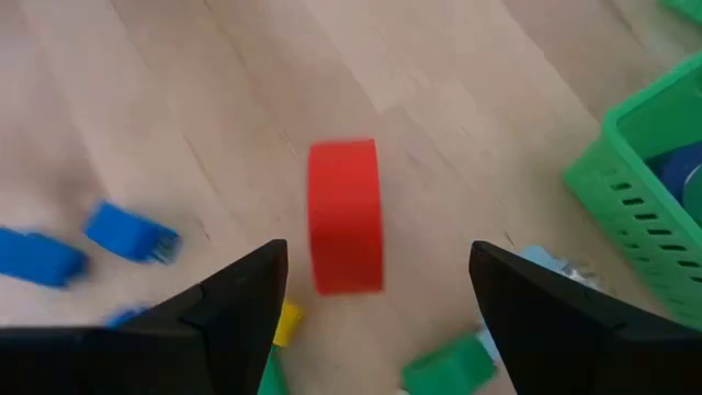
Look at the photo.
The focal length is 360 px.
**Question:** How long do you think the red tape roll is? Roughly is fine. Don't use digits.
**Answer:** six centimetres

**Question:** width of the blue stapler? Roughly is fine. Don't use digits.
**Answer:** two centimetres

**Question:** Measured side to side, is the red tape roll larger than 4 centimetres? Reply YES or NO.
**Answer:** NO

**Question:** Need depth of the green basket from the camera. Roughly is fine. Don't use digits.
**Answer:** twelve centimetres

